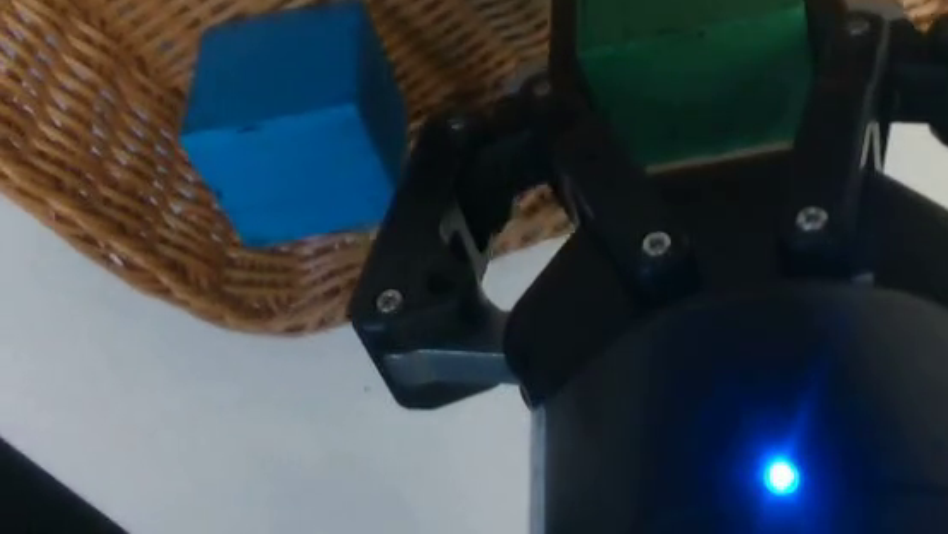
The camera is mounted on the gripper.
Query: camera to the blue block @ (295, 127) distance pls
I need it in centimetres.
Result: approximately 28.3 centimetres
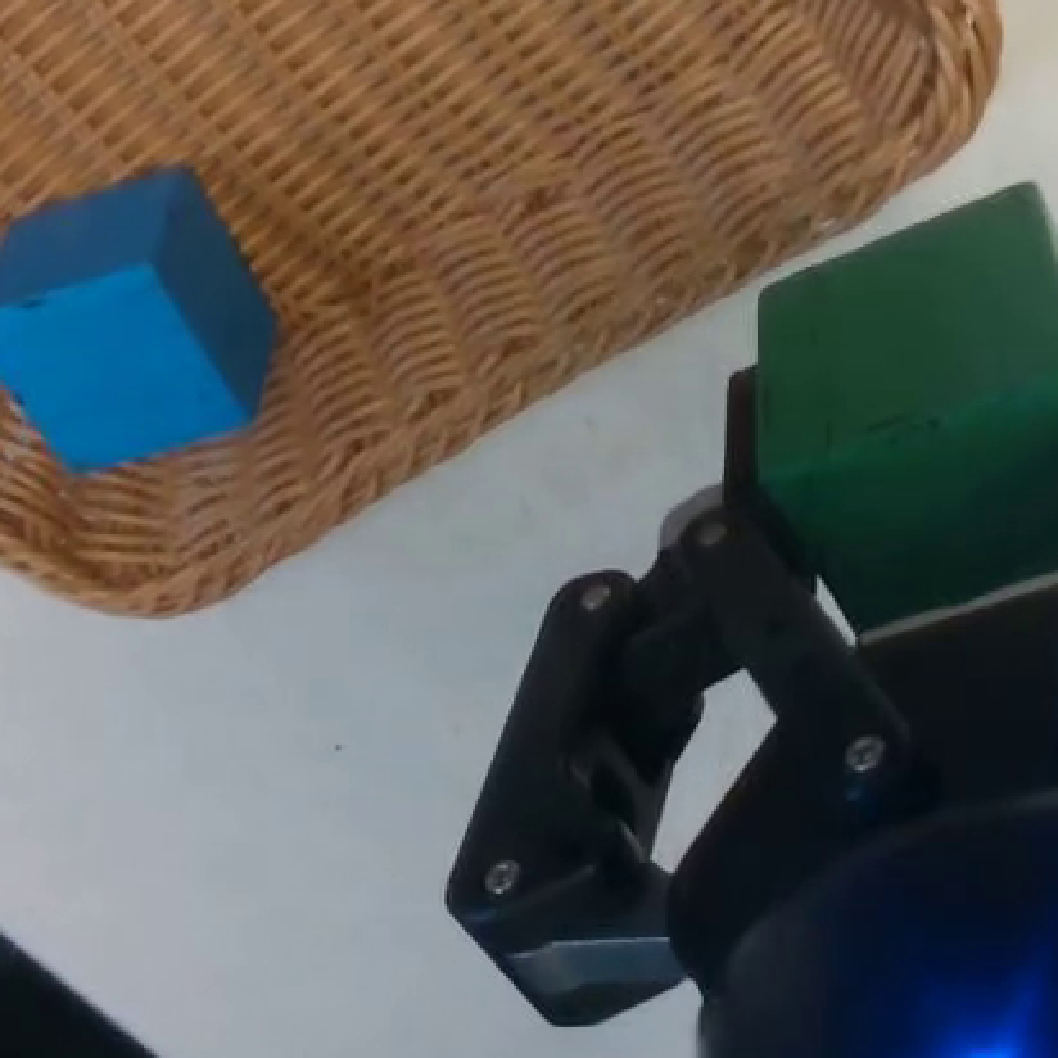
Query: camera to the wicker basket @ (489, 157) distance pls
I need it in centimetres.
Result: approximately 40.4 centimetres
